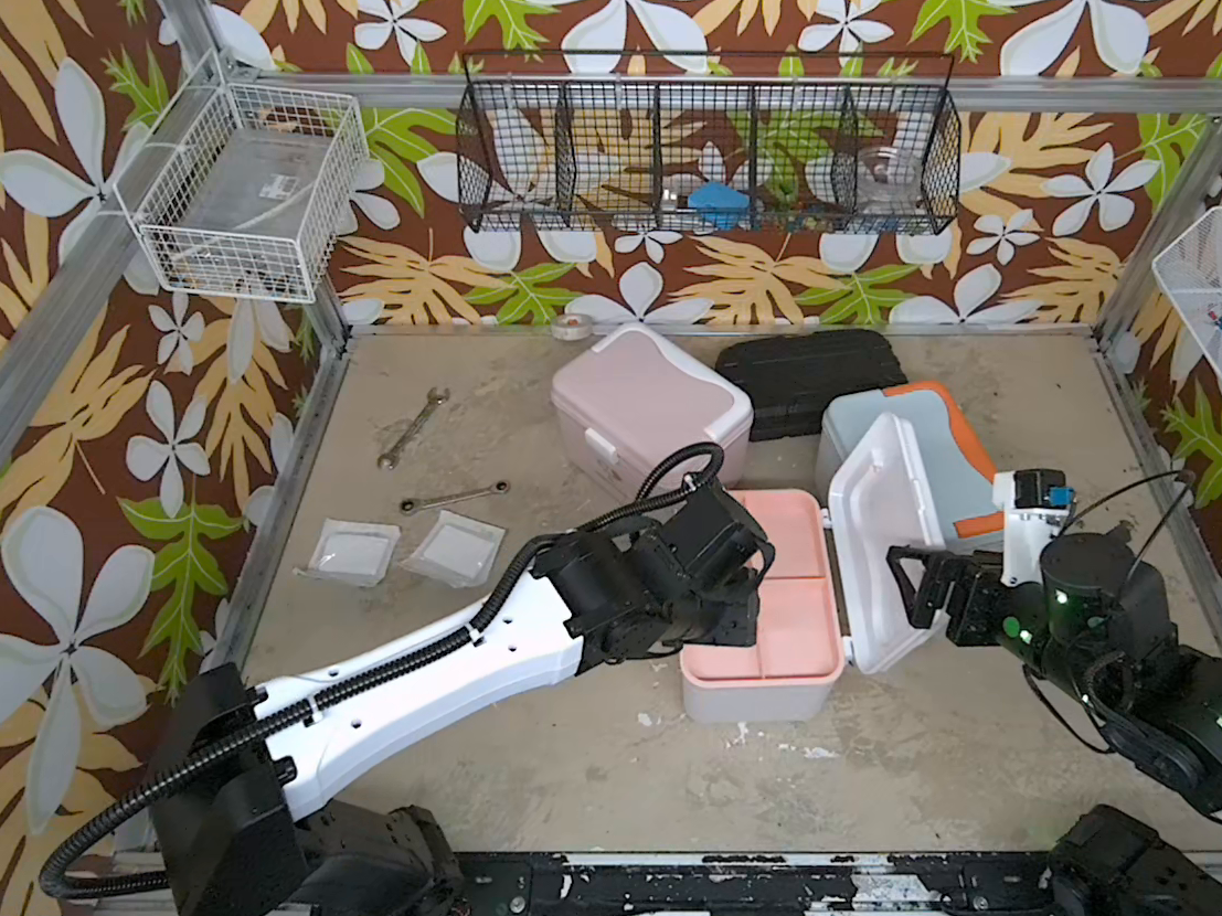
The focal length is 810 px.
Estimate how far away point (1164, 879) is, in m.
0.624
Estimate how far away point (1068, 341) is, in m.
1.250
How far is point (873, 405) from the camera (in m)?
0.953
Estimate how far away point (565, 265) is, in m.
1.193
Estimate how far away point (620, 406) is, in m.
0.943
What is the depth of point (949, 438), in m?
0.917
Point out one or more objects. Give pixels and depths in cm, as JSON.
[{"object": "black plastic case", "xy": [786, 397], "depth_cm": 98.2}, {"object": "small steel wrench", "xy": [407, 508], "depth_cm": 103.7}, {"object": "black base rail", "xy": [497, 899], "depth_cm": 76.0}, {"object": "large steel wrench", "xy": [385, 460], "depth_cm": 108.3}]
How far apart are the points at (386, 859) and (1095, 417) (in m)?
1.024
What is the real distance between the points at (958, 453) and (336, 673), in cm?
67.9
